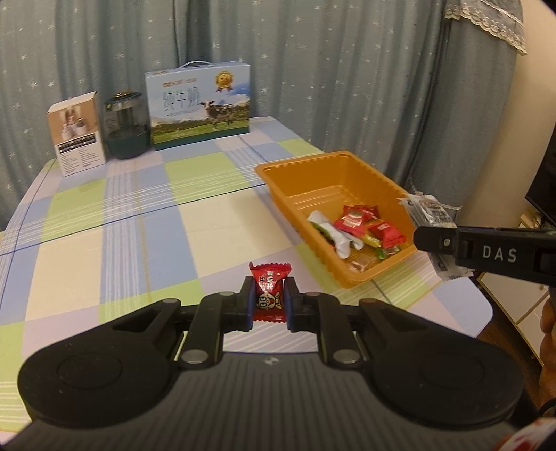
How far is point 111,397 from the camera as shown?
0.04 meters

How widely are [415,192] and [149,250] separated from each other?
1374 mm

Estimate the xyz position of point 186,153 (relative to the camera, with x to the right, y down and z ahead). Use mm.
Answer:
(-211, -165, 608)

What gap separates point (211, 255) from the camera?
1.208 feet

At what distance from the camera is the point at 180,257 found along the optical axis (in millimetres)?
360

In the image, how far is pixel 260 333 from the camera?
0.28 m

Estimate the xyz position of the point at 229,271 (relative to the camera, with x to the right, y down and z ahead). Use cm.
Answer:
(-5.6, 7.1, 34.6)

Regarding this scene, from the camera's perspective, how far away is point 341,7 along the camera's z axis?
75.5 centimetres

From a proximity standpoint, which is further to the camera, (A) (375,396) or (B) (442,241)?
(B) (442,241)

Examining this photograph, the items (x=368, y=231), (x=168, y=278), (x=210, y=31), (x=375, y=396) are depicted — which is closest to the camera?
(x=375, y=396)

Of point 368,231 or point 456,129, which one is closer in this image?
point 368,231

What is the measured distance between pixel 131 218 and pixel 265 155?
1.112ft

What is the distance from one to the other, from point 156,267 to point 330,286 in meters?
0.24

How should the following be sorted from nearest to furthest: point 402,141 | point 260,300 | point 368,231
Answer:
point 260,300 → point 368,231 → point 402,141

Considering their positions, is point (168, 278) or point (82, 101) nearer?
point (168, 278)

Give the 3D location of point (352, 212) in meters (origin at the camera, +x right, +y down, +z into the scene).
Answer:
(0.131, -0.012, 0.404)

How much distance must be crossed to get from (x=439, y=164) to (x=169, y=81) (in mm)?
1236

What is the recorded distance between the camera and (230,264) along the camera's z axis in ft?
1.17

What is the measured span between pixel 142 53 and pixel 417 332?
0.83 metres

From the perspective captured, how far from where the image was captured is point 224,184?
20.03 inches

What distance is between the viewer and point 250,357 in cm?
6.1

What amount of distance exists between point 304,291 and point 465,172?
4.102 ft

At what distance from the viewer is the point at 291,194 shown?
19.02 inches
